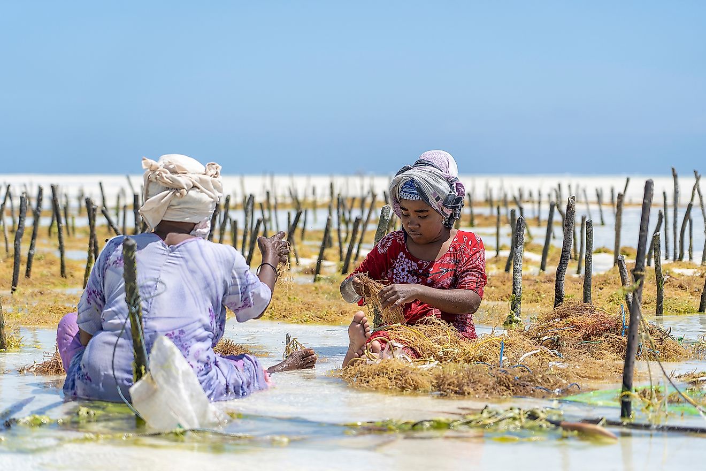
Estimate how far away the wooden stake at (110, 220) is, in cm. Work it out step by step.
Opposite edges: (101, 208), (119, 235)
Actual span ≈ 43.0 cm
Span in pixels = √((119 − 101)² + (235 − 208)²) = 32 px
Focal length ≈ 800 px
Depth = focal length × actual span / span in pixels = 800 × 43.0 / 32 = 1075.0 cm
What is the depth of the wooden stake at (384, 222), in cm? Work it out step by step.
Opposite edges: (386, 204), (376, 244)
Actual span ≈ 39.8 cm
Span in pixels = √((386 − 376)² + (244 − 204)²) = 41 px
Depth = focal length × actual span / span in pixels = 800 × 39.8 / 41 = 776.6 cm
